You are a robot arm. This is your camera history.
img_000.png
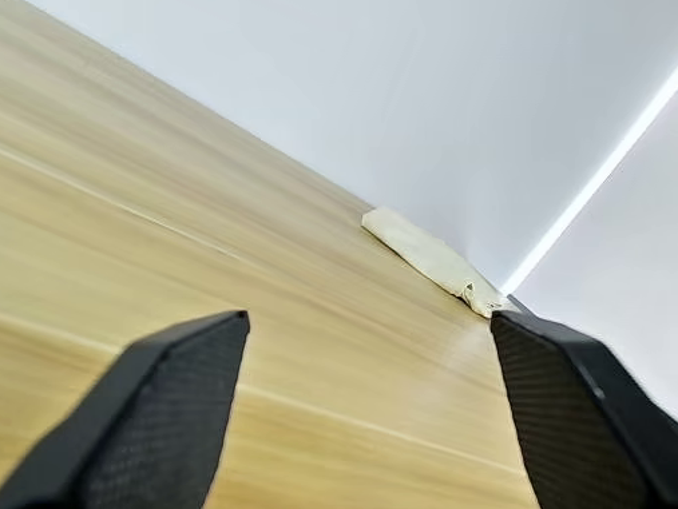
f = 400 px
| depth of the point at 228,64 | 59.1 cm |
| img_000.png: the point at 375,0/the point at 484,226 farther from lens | the point at 484,226 |
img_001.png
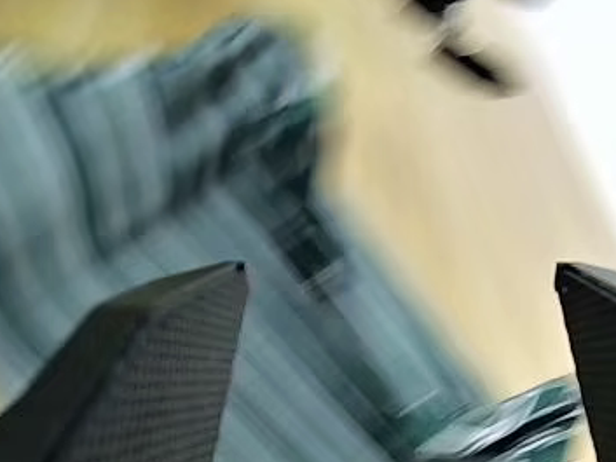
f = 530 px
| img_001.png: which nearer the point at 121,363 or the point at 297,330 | the point at 121,363 |
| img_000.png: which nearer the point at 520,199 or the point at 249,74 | the point at 249,74 |
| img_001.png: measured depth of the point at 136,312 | 7.0 cm |
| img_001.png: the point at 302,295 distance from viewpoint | 28.4 cm |
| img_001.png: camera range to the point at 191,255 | 25.4 cm |
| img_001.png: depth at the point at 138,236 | 23.8 cm |
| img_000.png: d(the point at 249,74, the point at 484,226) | 50.6 cm |
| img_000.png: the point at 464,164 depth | 74.6 cm |
